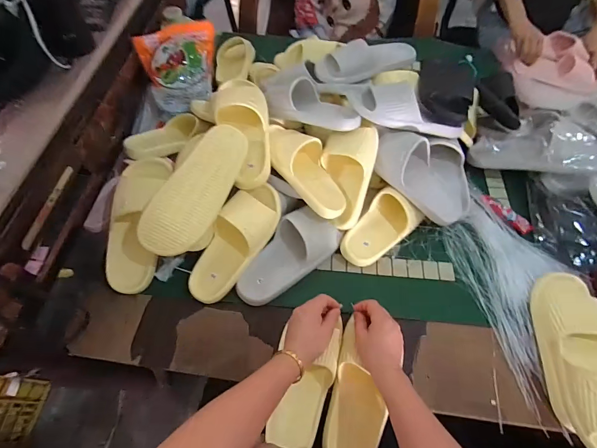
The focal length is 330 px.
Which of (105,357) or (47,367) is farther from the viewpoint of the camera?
(47,367)

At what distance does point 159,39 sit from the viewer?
0.71 meters

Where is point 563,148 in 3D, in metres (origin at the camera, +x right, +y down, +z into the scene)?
(0.562, -0.159, 0.698)

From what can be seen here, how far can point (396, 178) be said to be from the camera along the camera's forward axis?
2.201 feet

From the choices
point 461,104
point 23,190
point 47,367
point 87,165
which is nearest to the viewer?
point 23,190

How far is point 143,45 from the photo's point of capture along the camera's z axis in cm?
69.5

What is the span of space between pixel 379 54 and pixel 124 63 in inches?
22.07

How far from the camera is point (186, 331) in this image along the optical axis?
0.60m

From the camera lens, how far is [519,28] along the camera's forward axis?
0.98m

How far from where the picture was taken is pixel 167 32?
2.348ft

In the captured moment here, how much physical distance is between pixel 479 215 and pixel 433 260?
0.15 metres

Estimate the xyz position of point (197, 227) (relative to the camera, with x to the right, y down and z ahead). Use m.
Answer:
(-0.177, 0.006, 0.580)

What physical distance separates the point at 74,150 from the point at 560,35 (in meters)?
1.37

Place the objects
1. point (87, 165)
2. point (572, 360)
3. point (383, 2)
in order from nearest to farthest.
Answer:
point (572, 360) < point (87, 165) < point (383, 2)

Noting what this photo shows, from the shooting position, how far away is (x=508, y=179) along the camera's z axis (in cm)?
77.0

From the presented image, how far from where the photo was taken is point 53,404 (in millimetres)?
972

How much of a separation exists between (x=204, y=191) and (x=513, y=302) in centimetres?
61.0

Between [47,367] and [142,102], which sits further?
[47,367]

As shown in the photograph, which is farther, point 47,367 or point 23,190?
point 47,367

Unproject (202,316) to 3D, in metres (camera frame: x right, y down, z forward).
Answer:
(-0.179, 0.173, 0.615)

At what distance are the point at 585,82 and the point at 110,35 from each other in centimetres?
123.9

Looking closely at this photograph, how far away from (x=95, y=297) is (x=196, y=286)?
0.18 m

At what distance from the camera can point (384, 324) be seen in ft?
1.67
